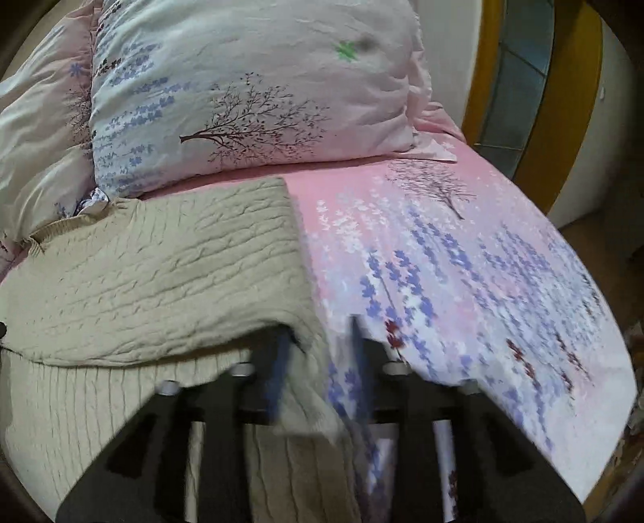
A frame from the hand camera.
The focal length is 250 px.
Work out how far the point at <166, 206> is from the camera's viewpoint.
roughly 18 cm
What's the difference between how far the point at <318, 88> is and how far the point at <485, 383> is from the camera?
roughly 8 cm
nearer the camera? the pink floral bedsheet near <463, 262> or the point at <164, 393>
the point at <164, 393>
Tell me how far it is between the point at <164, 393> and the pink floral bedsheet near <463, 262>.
roughly 20 cm
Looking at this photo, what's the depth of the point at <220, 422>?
roughly 5 cm
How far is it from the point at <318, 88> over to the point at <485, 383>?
roughly 26 cm
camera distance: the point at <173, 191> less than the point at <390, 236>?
nope
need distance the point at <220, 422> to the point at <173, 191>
roughly 25 cm
